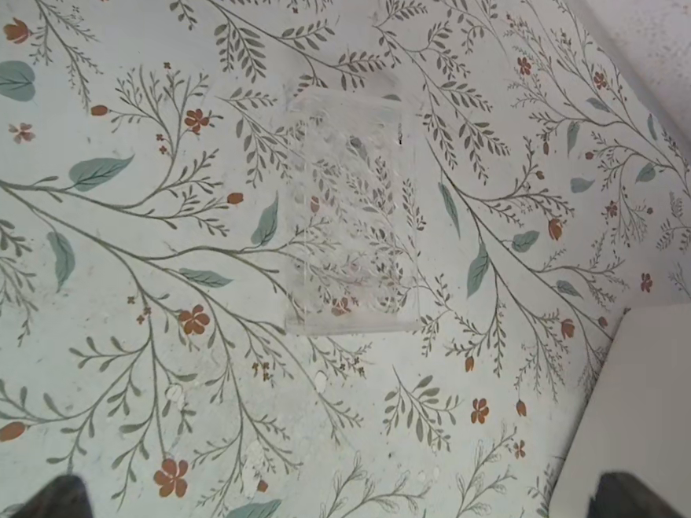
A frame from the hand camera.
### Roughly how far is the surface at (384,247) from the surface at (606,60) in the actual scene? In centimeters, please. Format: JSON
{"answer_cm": 29.7}

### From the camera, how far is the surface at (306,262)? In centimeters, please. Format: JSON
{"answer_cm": 32.8}

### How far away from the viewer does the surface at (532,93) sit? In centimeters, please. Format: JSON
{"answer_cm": 42.5}

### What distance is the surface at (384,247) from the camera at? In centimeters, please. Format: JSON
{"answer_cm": 35.3}

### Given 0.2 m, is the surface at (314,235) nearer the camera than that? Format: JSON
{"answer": false}

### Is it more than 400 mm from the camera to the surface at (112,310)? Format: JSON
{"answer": false}

